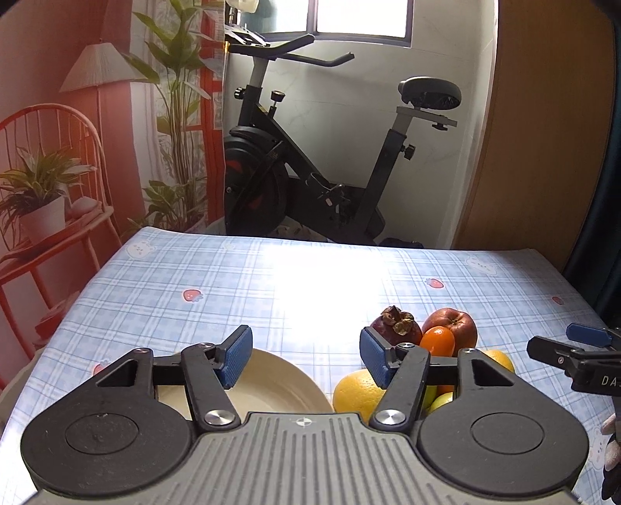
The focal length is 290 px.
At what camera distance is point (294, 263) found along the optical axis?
1.470ft

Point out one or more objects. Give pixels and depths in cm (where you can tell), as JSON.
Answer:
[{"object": "window", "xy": [361, 17]}, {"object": "wooden panel", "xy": [543, 136], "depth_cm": 42.5}, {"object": "backdrop", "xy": [58, 117]}, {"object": "black exercise bike", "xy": [310, 164], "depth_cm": 105.9}]

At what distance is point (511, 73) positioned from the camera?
392mm

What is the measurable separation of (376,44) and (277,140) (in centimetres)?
60.2

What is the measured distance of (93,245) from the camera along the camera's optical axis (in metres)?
0.669

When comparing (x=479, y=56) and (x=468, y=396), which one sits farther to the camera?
(x=479, y=56)

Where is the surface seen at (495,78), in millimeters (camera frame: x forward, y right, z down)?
(419, 389, -379)

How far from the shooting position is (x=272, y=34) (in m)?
1.170

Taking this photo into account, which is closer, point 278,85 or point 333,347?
point 333,347

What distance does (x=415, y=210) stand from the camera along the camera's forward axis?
1.280m

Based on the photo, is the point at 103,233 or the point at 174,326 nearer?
the point at 174,326

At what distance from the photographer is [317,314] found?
0.356 metres

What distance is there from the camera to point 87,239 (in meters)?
0.643

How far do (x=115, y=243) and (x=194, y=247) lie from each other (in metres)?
0.476

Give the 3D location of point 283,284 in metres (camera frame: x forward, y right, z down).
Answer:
(0.403, -0.031, 0.031)

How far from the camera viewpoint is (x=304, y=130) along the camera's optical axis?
1.284 m

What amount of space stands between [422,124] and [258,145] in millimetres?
689

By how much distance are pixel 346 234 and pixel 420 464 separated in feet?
3.578
